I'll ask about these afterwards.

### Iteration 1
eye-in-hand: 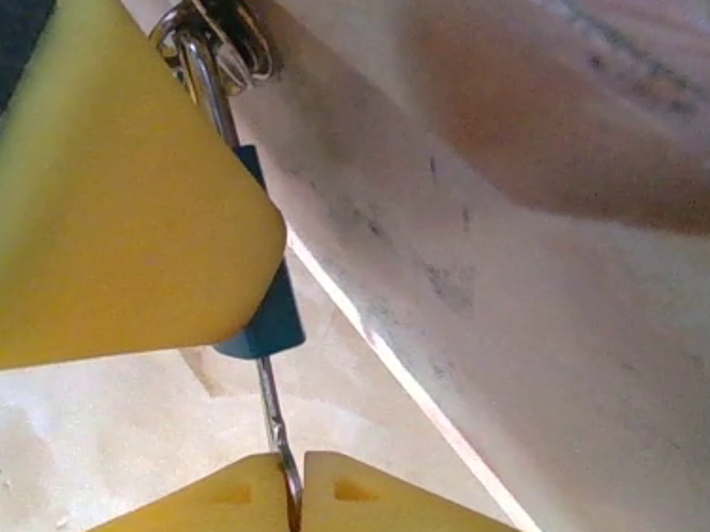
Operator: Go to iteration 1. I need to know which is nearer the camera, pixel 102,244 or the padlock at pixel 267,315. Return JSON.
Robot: {"value": "pixel 102,244"}

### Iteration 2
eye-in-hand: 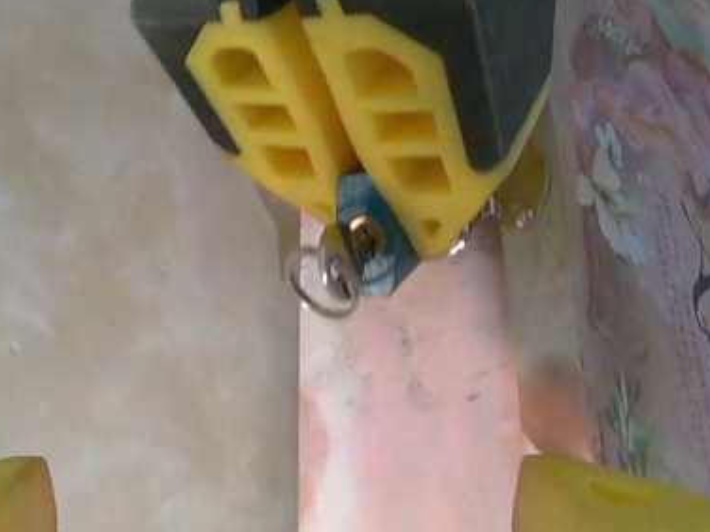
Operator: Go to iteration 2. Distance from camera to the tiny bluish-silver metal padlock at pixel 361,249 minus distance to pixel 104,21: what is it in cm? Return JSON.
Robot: {"value_cm": -5.7}
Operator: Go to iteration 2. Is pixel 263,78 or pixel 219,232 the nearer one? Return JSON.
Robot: {"value": "pixel 263,78"}

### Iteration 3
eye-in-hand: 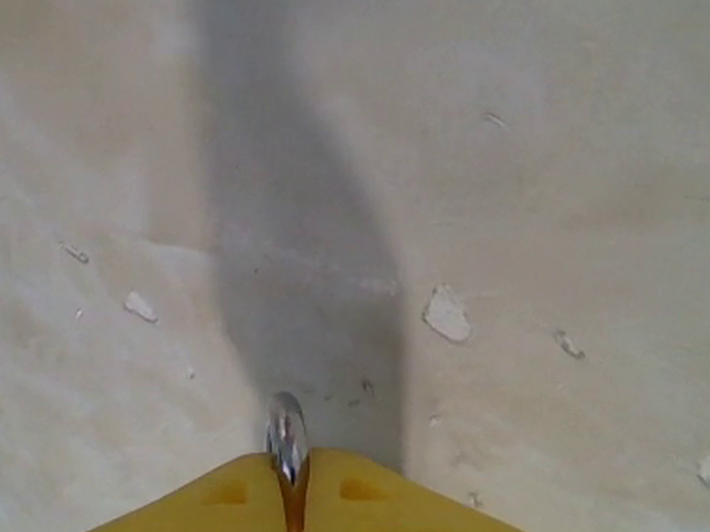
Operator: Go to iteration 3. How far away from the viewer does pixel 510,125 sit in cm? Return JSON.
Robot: {"value_cm": 9.4}
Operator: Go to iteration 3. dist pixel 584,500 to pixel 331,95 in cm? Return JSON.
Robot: {"value_cm": 6.5}
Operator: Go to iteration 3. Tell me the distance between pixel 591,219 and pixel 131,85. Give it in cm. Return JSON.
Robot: {"value_cm": 7.2}
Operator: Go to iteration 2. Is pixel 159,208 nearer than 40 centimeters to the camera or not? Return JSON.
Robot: {"value": true}
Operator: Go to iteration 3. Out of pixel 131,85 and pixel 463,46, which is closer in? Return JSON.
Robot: {"value": "pixel 463,46"}
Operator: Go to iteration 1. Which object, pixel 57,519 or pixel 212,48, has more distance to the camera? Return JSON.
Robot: {"value": "pixel 57,519"}
